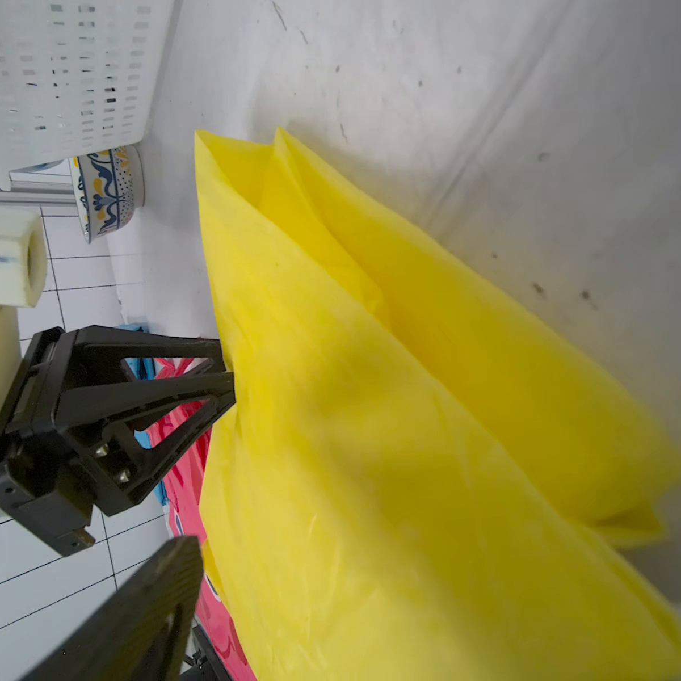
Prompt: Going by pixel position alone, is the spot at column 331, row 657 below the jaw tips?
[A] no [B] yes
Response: [B] yes

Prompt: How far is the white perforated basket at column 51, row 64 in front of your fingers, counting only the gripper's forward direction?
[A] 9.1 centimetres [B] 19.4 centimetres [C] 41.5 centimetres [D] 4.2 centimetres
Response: [B] 19.4 centimetres

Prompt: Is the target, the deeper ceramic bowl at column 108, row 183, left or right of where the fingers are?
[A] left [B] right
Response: [A] left

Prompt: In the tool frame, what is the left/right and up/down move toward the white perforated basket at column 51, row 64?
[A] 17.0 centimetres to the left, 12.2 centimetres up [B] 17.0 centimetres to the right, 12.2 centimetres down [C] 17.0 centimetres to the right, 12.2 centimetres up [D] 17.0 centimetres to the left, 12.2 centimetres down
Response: [A] 17.0 centimetres to the left, 12.2 centimetres up

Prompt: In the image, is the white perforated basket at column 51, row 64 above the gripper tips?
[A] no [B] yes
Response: [B] yes

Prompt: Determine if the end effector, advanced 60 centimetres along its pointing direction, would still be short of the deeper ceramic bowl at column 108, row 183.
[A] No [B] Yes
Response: [A] No

